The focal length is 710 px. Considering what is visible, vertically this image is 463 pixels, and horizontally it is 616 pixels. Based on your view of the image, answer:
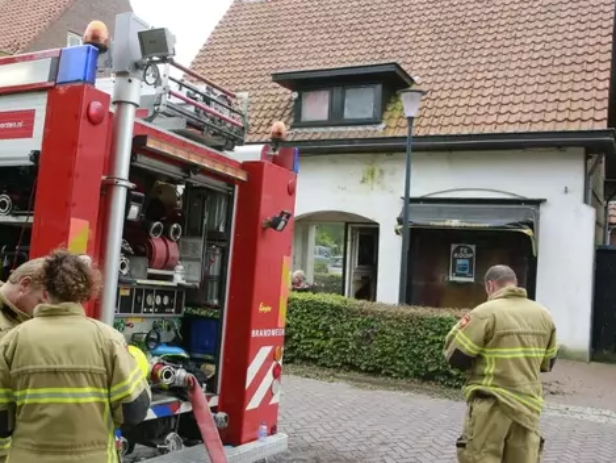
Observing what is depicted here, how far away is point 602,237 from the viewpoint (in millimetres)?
19461

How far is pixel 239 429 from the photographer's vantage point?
4.98 m

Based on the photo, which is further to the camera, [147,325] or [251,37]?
[251,37]

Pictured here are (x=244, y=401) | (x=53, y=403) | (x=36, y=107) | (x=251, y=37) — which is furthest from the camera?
(x=251, y=37)

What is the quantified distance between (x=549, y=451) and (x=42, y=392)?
5.75 meters

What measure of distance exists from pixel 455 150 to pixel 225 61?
716 cm

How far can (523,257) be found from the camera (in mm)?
13493

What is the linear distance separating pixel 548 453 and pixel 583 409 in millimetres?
2439

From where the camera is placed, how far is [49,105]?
3770 millimetres

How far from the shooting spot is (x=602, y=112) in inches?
507

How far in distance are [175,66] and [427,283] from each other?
34.6 feet

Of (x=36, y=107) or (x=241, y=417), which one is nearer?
(x=36, y=107)

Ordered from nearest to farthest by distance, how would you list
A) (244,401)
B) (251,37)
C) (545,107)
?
(244,401) < (545,107) < (251,37)

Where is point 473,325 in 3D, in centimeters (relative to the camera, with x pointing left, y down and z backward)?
(-98, 56, -428)

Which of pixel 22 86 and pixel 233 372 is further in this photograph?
pixel 233 372

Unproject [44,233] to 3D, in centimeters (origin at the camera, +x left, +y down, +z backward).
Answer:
(139, 1, -366)

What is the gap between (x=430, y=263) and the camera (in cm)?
1433

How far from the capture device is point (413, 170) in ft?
46.5

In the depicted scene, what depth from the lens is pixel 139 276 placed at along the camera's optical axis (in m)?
4.82

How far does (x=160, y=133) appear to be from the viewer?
434 centimetres

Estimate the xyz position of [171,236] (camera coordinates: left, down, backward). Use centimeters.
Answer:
(100, 3, -516)

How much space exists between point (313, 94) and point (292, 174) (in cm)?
1040

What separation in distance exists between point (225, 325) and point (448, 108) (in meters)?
10.2
